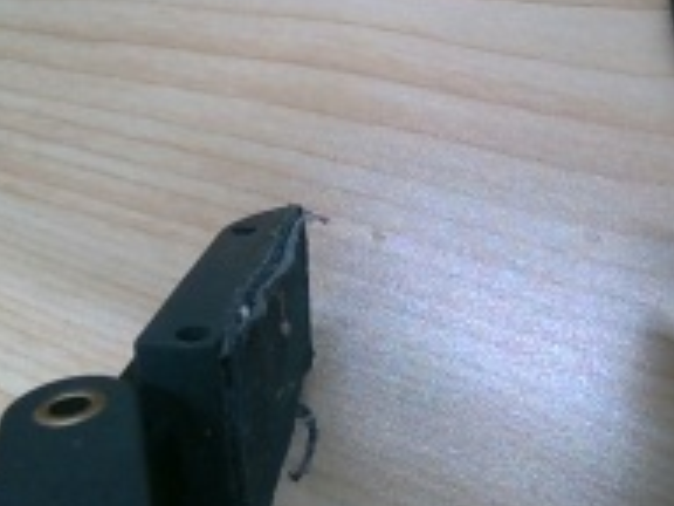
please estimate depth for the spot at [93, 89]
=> 13.9 cm
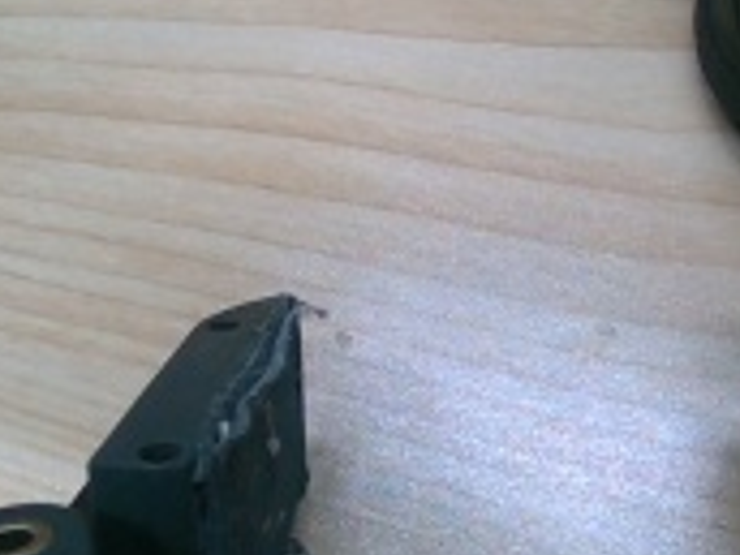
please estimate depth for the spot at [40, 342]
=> 12.3 cm
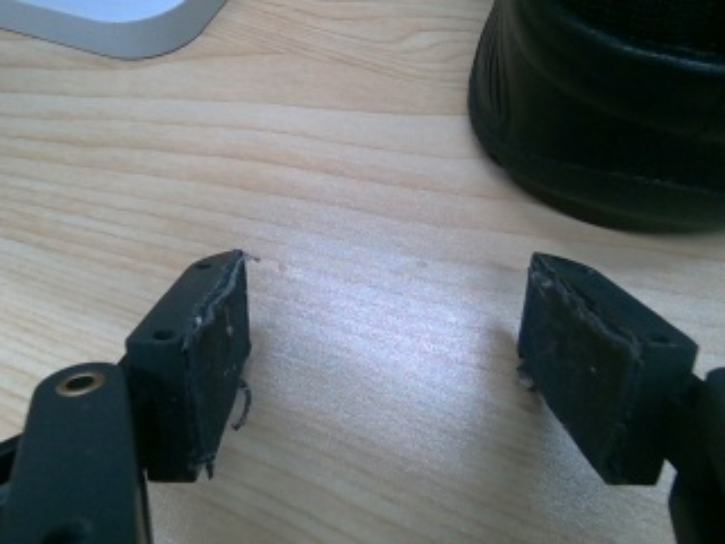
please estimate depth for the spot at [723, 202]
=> 11.4 cm
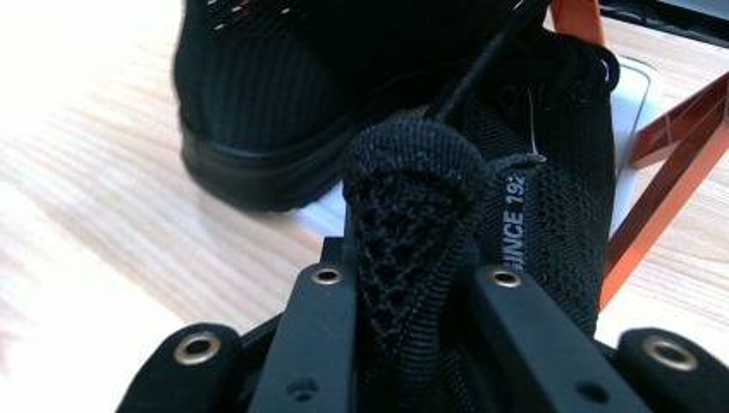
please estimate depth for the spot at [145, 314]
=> 17.8 cm
